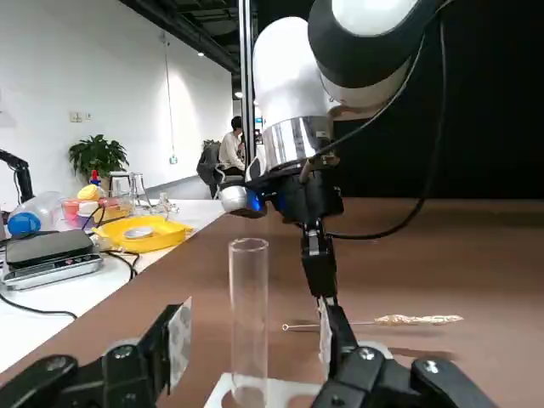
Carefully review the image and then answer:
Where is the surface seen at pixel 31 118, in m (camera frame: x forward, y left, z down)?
(3.534, 2.623, -0.974)

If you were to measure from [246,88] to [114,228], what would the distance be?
2.287 feet

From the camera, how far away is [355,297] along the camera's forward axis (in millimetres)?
468

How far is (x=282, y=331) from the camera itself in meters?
0.394

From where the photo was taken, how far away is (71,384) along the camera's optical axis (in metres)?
0.096

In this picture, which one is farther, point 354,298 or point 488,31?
point 488,31

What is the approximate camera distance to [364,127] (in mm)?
342

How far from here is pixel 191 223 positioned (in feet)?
3.019

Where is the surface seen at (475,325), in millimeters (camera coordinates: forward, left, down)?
(393, -243, 140)

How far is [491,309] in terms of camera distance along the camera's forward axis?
0.427 meters

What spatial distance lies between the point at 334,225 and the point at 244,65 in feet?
2.266

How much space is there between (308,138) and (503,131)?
1.095 metres

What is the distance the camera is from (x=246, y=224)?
88.3 centimetres

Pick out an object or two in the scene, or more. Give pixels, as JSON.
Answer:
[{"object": "person", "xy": [229, 152]}, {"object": "clear tube", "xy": [248, 321]}]

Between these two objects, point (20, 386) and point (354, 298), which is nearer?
point (20, 386)

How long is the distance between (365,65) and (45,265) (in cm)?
60.1

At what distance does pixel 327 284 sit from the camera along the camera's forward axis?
0.318 metres

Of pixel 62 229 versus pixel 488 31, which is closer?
pixel 62 229
